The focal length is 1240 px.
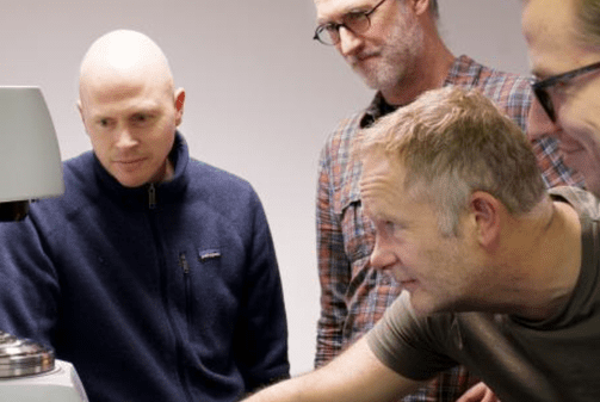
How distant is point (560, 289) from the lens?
5.41 ft

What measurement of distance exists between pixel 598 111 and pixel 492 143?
2.03ft

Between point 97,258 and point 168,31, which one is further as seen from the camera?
point 168,31

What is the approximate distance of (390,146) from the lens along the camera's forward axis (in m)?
1.72

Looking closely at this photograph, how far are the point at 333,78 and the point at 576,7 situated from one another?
231cm

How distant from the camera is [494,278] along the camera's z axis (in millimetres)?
1675

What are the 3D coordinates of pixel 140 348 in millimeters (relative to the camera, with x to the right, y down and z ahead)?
(-282, 261, 2175)

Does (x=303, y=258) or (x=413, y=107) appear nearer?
(x=413, y=107)

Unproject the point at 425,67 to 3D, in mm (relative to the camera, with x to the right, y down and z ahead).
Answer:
(238, -254, 2355)

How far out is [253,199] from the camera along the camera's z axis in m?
2.37

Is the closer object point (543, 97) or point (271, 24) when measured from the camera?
point (543, 97)

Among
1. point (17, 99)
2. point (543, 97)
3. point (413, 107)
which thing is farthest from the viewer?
point (413, 107)

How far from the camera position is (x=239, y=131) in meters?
3.33

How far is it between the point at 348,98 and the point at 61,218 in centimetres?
132

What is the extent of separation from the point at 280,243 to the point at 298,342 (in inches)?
10.7

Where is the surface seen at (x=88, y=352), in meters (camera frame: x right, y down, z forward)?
(-0.37, 0.27, 2.18)

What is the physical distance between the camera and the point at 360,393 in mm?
1769

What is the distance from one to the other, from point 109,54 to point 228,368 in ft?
2.01

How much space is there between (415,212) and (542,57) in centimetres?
61

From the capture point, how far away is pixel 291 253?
10.9 feet

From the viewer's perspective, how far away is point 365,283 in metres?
2.28

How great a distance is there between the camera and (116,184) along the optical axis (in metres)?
2.26

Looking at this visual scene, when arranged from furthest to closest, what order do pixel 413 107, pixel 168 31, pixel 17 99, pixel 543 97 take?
pixel 168 31 > pixel 413 107 > pixel 17 99 > pixel 543 97
